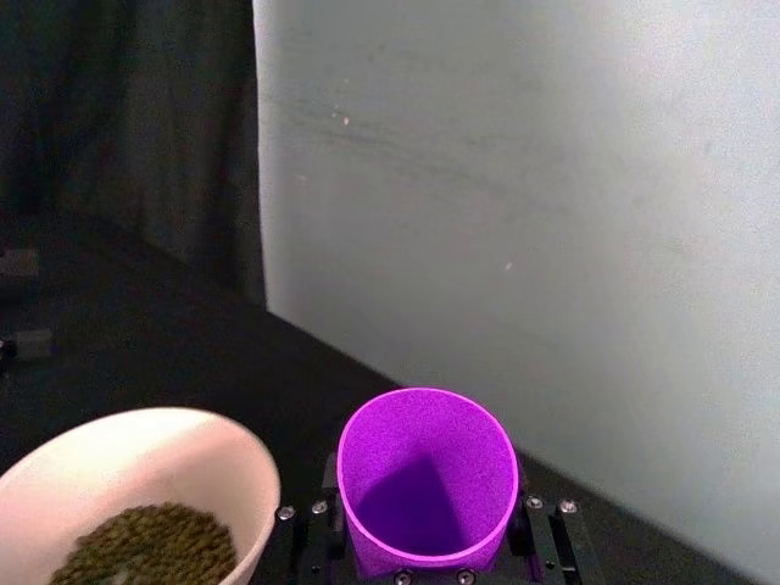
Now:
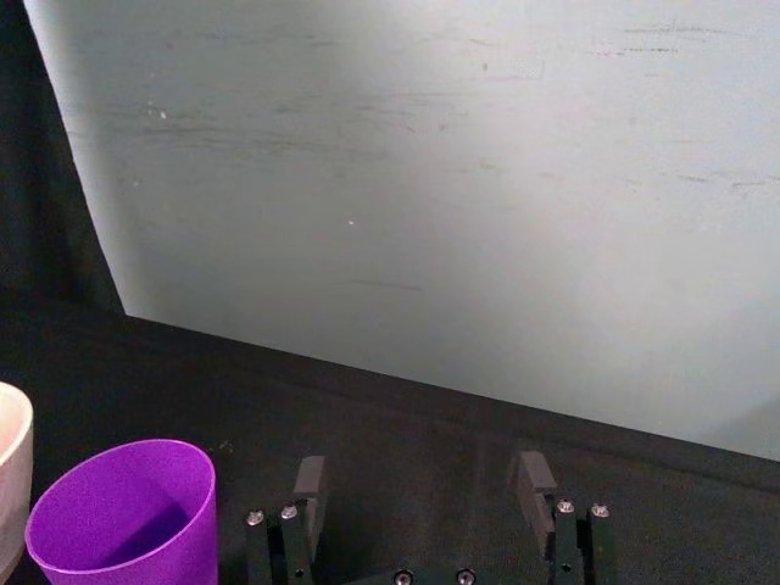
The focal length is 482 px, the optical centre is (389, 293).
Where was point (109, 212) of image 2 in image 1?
[271, 197]
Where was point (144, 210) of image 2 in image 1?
[304, 203]
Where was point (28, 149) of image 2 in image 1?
[222, 132]
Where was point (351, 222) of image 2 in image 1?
[509, 267]
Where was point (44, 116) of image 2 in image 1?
[243, 106]
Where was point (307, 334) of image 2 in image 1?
[432, 358]
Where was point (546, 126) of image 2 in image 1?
[763, 224]
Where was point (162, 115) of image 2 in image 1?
[345, 120]
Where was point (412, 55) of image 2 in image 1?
[625, 118]
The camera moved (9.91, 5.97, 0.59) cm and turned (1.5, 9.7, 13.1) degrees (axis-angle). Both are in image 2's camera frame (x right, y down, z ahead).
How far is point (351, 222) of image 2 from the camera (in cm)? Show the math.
Match in image 1: (509, 267)
Lens distortion: small
Corrected for the turn = (509, 267) rotated by (-1.5, -9.7, -13.1) degrees = (418, 263)
Shift in x = 418 - 351 = 67 px
Pixels from centre = 418 - 389 = 29 px
Depth = (focal length * move right - pixels from centre * move ahead) / shift = (482 * 9.91 - 29 * 0.59) / 67 = (4776.62 - 17.11) / 67 = 4759.51 / 67 = 71.0 cm
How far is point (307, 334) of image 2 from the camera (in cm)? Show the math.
Match in image 1: (432, 358)
Lens distortion: small
Corrected for the turn = (432, 358) rotated by (-1.5, -9.7, -13.1) degrees = (366, 368)
Shift in x = 366 - 307 = 59 px
Pixels from centre = 366 - 389 = -23 px
Depth = (focal length * move right - pixels from centre * move ahead) / shift = (482 * 9.91 - (-23) * 0.59) / 59 = (4776.62 - (-13.57)) / 59 = 4790.19 / 59 = 81.2 cm
